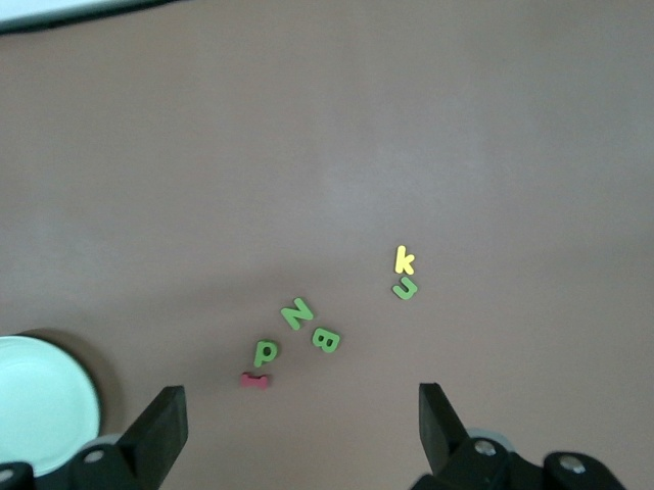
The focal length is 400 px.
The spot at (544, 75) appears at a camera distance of 48.4 cm.
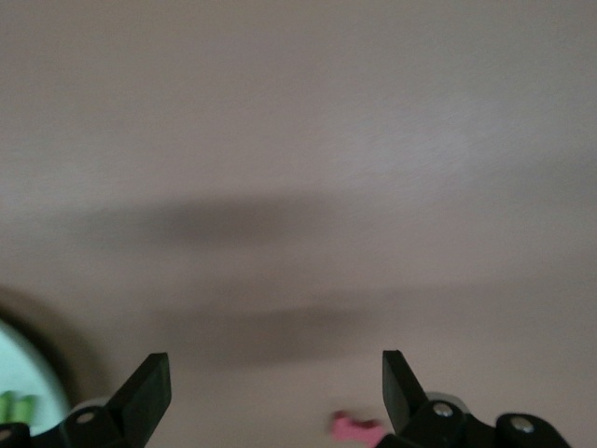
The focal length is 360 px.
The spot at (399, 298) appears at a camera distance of 23.3 cm.
